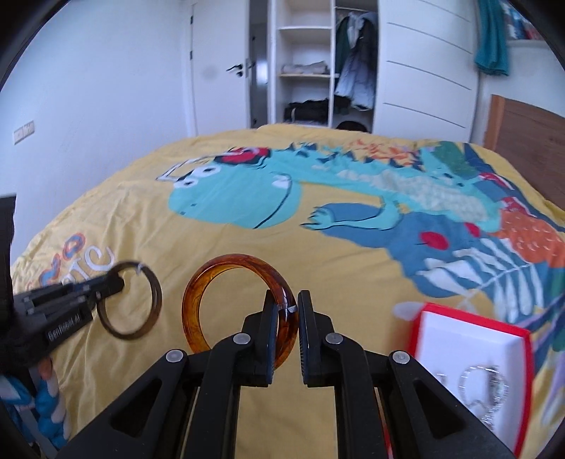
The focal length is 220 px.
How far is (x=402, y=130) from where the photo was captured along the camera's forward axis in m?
1.134

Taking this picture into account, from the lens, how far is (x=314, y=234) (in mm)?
351

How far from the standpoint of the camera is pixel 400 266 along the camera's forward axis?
287mm

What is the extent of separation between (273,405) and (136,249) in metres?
0.338

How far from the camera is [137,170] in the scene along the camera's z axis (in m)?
0.663

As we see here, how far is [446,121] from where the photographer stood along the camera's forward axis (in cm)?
99.6

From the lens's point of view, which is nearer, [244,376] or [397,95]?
[244,376]

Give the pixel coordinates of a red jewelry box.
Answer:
(523, 338)

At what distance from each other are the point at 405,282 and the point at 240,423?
26.3cm

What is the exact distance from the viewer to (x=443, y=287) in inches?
9.92

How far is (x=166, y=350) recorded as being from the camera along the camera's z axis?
20.2 cm

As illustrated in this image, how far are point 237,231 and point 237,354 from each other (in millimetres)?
307

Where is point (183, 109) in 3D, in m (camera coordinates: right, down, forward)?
(-1.116, -1.406, 1.832)

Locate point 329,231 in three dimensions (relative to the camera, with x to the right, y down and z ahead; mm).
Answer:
(69, -16, 358)

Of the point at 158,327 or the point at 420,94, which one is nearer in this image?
the point at 158,327

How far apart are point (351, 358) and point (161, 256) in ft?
1.113

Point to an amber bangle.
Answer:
[197,293]

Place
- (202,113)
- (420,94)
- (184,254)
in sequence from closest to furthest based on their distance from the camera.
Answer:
(184,254) → (420,94) → (202,113)

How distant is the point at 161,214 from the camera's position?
408mm
